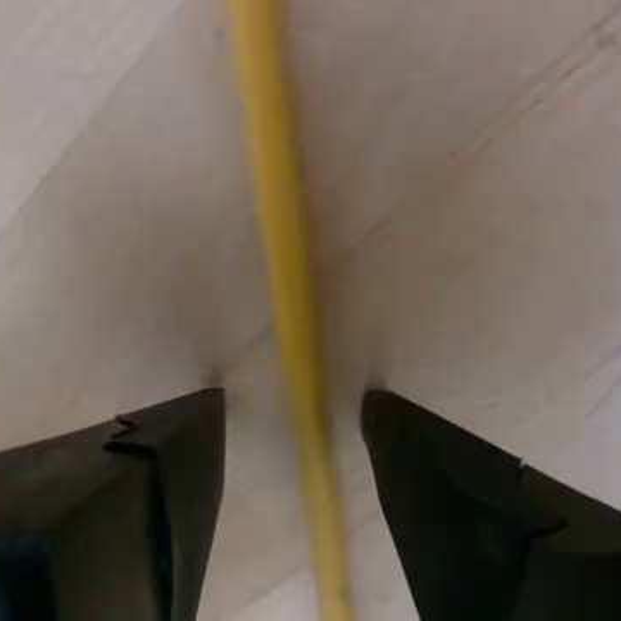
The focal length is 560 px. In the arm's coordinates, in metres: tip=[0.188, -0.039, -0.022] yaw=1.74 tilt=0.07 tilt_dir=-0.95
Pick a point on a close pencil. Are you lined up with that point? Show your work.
Close pencil: at (282, 311)
Going straight down, the gripper lands at: (282, 414)
Offset right in the picture ~ -0.001 m
Offset up in the picture ~ 0.024 m
Picture right, in the arm's axes = (cos(yaw), sin(yaw)) = (cos(1.74), sin(1.74)) = (-0.168, 0.986)
Picture up, in the arm's axes = (-sin(yaw), cos(yaw)) = (-0.986, -0.168)
Move = offset right * picture right + offset up * picture up = -0.001 * (-0.168, 0.986) + 0.024 * (-0.986, -0.168) = (-0.023, -0.005) m
Goal = tip + move = (0.188, -0.039) + (-0.023, -0.005) = (0.165, -0.044) m
Length of the move = sqrt((-0.023)**2 + (-0.005)**2) = 0.024 m
Lined up (within 0.02 m)? 0.024 >= 0.02, so no
